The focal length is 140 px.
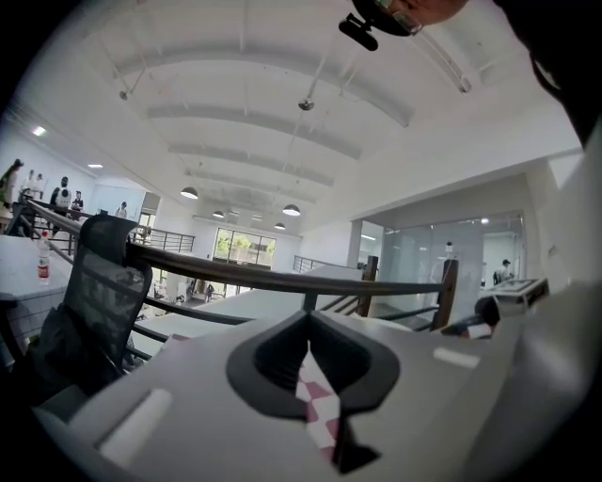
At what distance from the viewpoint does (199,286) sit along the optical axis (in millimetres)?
4894

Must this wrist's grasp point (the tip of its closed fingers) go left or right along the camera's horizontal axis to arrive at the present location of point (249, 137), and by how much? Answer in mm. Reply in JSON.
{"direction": "left", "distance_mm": 1321}

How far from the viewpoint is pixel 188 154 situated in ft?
10.408

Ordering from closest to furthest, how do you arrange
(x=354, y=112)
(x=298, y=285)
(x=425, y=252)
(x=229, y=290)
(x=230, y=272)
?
1. (x=230, y=272)
2. (x=298, y=285)
3. (x=354, y=112)
4. (x=425, y=252)
5. (x=229, y=290)

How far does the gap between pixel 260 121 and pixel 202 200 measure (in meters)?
4.446

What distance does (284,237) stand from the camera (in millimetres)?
5769

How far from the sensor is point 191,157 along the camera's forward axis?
10.874 feet

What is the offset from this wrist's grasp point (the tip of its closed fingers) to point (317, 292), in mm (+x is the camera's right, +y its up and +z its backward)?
(52, -170, -490)

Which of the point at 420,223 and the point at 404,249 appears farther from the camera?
the point at 404,249

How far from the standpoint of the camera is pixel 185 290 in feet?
13.960

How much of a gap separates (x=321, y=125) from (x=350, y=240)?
9.011 feet

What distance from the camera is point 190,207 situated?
4.793 meters

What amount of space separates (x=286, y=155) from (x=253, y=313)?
11.964 ft

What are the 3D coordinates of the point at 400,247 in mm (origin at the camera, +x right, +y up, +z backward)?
(2951, -178, -3861)

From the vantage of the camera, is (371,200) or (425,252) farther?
(425,252)

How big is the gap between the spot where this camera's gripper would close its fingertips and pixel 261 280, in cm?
45.7

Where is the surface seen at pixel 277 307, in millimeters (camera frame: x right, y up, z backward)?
(-354, -908, -1827)

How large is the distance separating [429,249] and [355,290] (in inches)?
147.74

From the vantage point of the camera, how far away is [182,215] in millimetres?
4395

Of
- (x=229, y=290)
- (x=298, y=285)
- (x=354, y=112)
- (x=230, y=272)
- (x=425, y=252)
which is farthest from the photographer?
(x=229, y=290)

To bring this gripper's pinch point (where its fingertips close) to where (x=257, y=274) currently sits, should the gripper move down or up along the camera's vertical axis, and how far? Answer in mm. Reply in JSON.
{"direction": "down", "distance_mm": 74}

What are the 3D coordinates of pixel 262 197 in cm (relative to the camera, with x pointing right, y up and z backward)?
(-158.8, 171.6, -526.2)

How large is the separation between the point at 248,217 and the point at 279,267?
2.386 metres

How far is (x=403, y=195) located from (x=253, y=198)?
5068 millimetres

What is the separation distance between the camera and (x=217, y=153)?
128.39 inches

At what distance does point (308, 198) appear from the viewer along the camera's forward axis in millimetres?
5223

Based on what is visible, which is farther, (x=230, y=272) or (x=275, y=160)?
(x=275, y=160)
